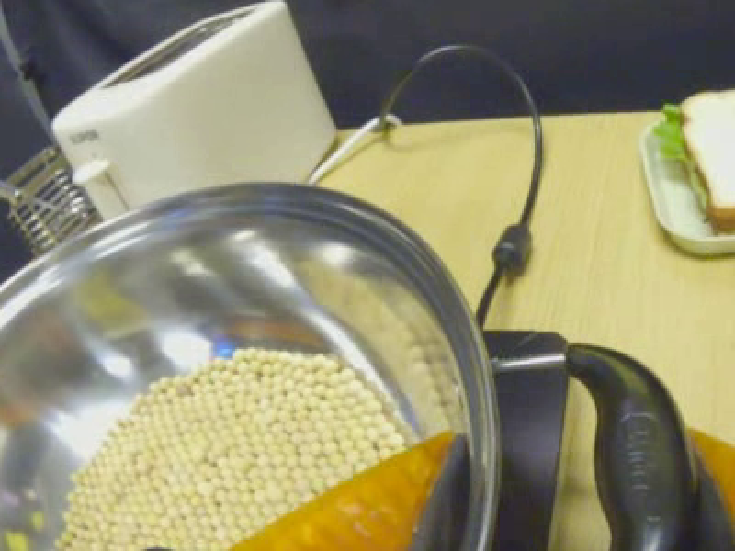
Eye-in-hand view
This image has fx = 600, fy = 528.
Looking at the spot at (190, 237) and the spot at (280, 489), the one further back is the spot at (190, 237).
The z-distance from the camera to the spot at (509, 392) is 9 inches.
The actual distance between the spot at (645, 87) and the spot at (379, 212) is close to 19 inches.
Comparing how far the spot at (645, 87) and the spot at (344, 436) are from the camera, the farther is the spot at (645, 87).
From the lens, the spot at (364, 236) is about 9 inches away.
